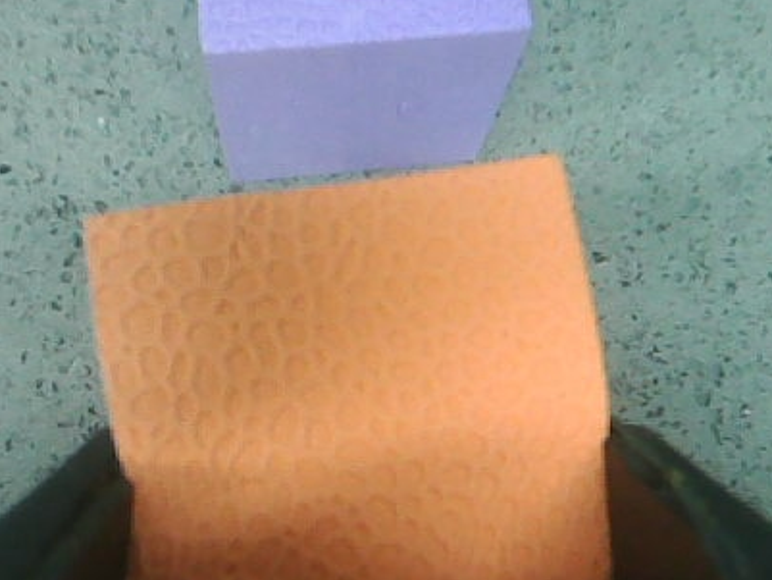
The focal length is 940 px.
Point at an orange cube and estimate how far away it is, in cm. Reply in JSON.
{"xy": [357, 446], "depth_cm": 10.5}
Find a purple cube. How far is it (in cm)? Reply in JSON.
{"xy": [349, 10], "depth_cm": 17.8}
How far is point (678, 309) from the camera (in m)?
0.228
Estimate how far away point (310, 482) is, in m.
0.104
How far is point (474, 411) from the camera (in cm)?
10.7
